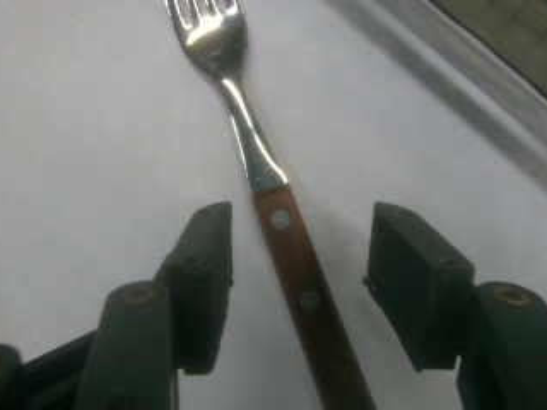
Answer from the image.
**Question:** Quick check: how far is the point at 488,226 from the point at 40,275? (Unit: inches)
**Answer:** 6.2 in

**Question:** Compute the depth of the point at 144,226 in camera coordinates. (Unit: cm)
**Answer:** 13.0 cm

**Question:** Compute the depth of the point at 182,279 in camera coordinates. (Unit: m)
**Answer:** 0.068 m

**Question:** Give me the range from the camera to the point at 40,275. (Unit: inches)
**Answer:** 5.1 in

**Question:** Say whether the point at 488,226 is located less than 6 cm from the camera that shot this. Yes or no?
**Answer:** No

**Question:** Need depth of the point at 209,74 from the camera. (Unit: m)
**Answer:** 0.129 m

